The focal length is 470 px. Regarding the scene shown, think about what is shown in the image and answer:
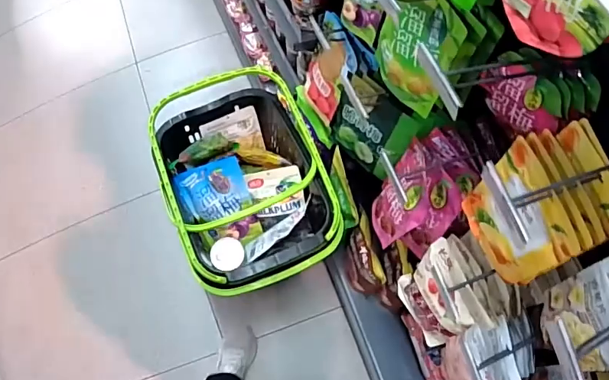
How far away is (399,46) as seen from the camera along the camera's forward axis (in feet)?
2.595

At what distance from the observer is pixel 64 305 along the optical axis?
1.408 metres

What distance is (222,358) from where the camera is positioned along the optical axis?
1276 mm

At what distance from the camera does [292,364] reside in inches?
51.37

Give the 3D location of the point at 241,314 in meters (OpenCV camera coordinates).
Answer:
(-0.193, 0.374, 1.384)

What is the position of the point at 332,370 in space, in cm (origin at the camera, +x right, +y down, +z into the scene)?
(8.5, 52.5, 130.8)

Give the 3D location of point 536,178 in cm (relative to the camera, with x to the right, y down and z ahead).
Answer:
(30.6, -2.8, 57.4)

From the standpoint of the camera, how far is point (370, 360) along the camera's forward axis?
1250mm

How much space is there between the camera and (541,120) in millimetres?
683

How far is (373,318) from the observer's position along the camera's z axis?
1.269 meters

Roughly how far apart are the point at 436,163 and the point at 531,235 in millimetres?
312

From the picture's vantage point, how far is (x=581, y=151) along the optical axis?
1.973ft

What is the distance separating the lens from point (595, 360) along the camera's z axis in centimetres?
58.3
